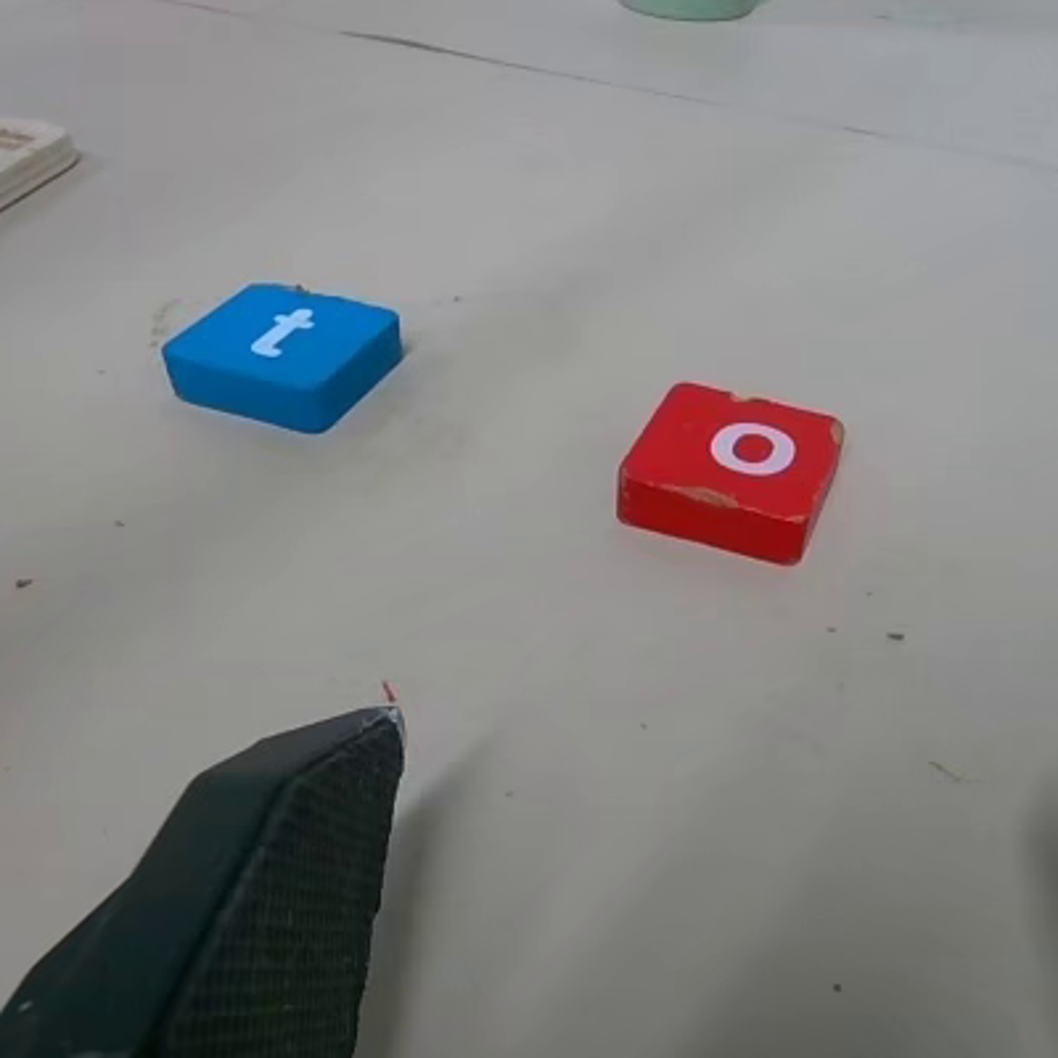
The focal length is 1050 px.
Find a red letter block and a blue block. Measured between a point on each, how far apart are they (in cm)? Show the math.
Red letter block: pixel (723, 469), depth ≈ 15.8 cm
Blue block: pixel (289, 355), depth ≈ 17.8 cm
Offset across the image ≈ 7.7 cm
Depth offset = 17.8 - 15.8 = 2.0 cm
Straight-line distance = √(offset across the image² + depth offset²) = √(7.7² + 2.0²) = 8.0 cm
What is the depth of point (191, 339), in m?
0.179
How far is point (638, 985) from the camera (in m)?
0.106
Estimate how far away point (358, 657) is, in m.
0.138
